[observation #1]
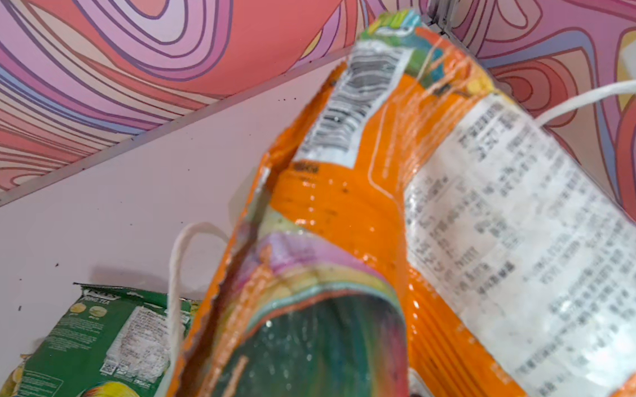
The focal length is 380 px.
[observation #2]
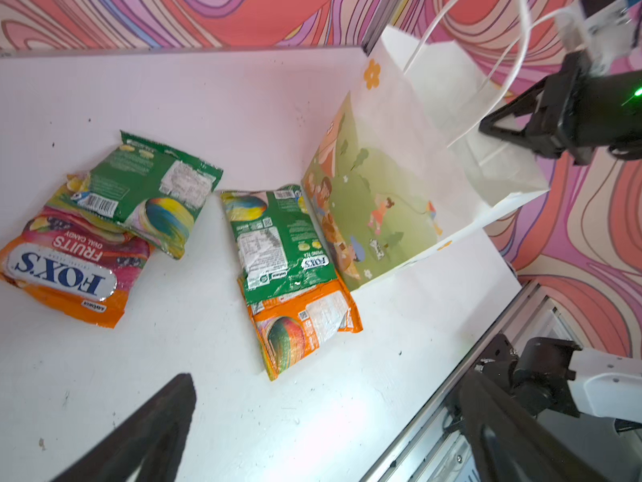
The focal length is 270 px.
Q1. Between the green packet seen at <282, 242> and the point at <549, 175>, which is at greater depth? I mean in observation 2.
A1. The point at <549, 175>

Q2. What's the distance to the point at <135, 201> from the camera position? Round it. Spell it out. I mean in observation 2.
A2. Thirty-two centimetres

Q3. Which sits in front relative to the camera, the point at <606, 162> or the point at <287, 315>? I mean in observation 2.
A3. The point at <287, 315>

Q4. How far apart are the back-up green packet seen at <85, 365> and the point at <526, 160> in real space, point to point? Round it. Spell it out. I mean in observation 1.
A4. Forty-three centimetres

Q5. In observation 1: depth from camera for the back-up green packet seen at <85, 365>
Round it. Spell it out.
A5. Thirty-eight centimetres

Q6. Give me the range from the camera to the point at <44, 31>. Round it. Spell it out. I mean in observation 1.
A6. Forty-five centimetres

